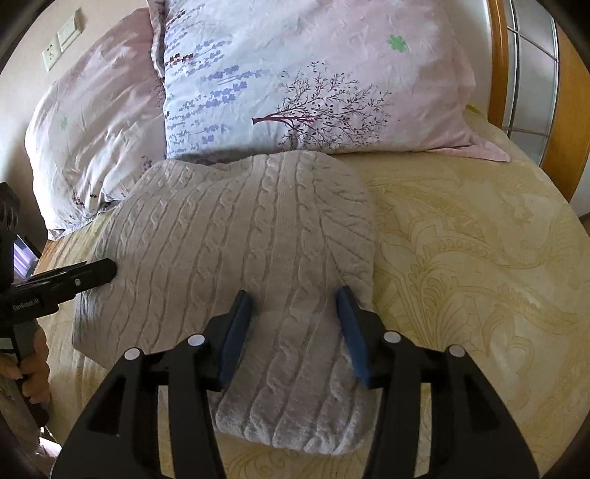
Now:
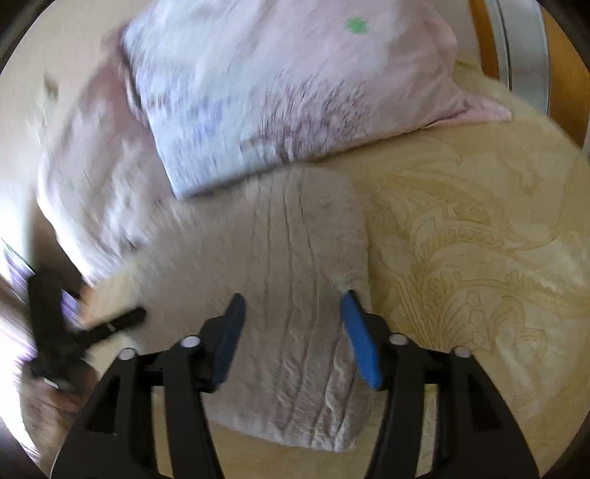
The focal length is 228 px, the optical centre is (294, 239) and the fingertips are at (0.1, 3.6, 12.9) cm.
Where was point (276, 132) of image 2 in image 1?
[294, 116]
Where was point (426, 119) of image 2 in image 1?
[434, 143]
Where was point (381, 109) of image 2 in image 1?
[398, 122]
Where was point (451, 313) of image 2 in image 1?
[449, 314]
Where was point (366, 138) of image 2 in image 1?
[376, 145]
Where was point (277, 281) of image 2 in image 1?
[281, 257]
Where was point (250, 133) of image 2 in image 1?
[268, 111]
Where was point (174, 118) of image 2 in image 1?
[193, 80]
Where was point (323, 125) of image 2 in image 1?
[341, 121]
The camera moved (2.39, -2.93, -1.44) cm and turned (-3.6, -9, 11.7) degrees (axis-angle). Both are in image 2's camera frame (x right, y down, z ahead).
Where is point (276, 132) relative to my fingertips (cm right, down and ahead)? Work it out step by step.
In image 1: (294, 116)
Lens distortion: too large to triangulate
Depth ≈ 21.5 cm
Right of the camera ≈ -1.9 cm
Down from the camera ≈ -11.0 cm
Offset = (right, down, depth) − fingertips = (-1.9, -11.0, 21.5) − (0.1, 3.6, 12.9) = (-2.0, -14.6, 8.6) cm
Would the fingertips close on that exact spot? no
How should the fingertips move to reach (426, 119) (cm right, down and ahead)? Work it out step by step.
In image 1: (434, 143)
Lens distortion: too large to triangulate
Depth ≈ 19.7 cm
Right of the camera ≈ 14.7 cm
Down from the camera ≈ -13.4 cm
Offset = (right, down, depth) − fingertips = (14.7, -13.4, 19.7) − (0.1, 3.6, 12.9) = (14.6, -17.0, 6.8) cm
Would the fingertips close on that exact spot? no
